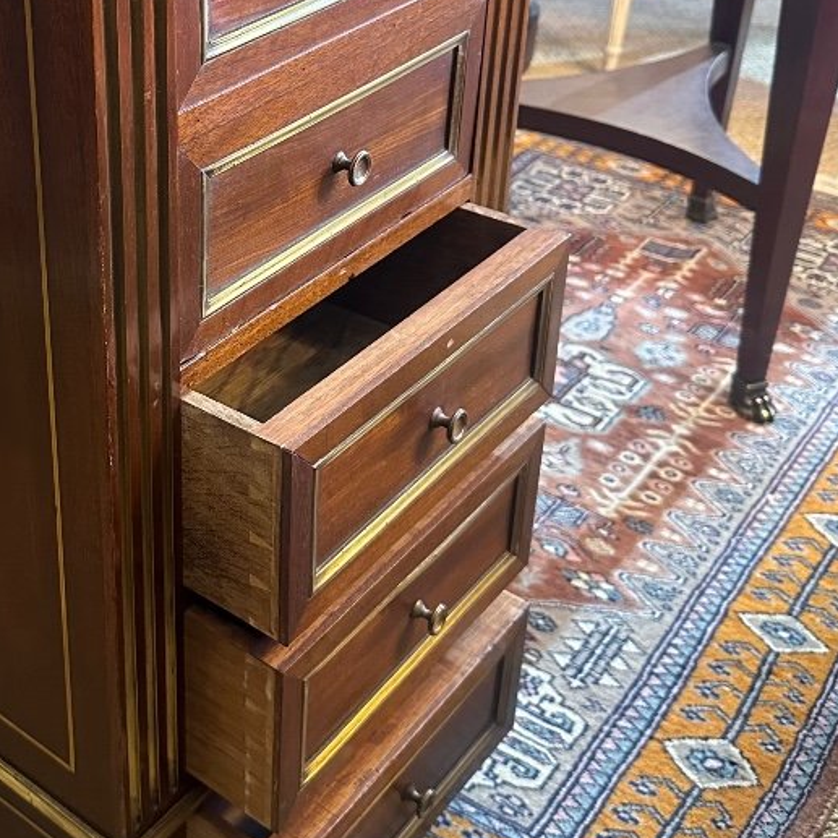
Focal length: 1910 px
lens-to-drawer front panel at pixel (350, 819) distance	1.23 m
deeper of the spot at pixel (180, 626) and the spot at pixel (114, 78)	The spot at pixel (180, 626)
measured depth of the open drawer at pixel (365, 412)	1.11 m
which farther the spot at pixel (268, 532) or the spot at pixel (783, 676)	The spot at pixel (783, 676)
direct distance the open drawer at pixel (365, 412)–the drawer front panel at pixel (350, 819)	0.30 m
